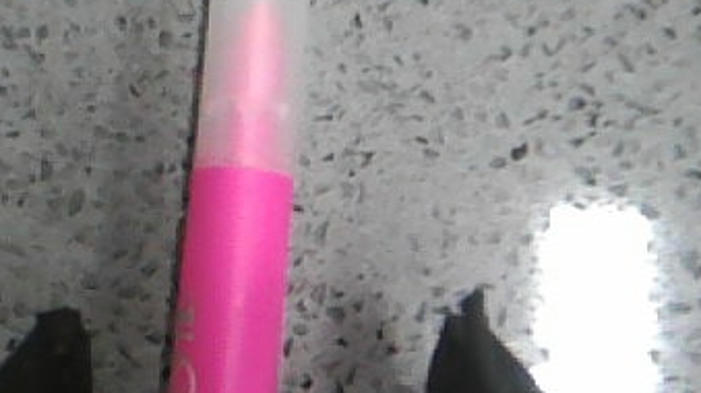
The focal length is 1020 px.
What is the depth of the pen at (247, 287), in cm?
14.7
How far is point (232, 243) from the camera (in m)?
0.141
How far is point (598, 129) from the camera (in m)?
0.155
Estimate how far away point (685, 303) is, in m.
0.148
